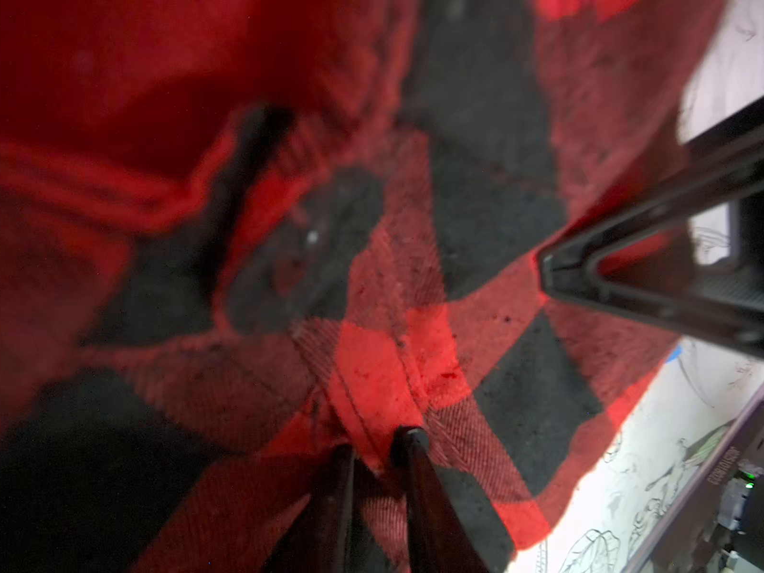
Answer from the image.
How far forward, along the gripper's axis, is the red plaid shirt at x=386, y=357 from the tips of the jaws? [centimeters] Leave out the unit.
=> 1.5
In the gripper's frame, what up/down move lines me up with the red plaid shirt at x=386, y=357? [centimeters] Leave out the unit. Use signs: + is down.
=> -2.4
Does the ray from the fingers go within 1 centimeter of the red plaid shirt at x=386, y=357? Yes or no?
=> No.
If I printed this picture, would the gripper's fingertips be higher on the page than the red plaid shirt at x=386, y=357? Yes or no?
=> No.
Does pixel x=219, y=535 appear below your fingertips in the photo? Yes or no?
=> Yes.
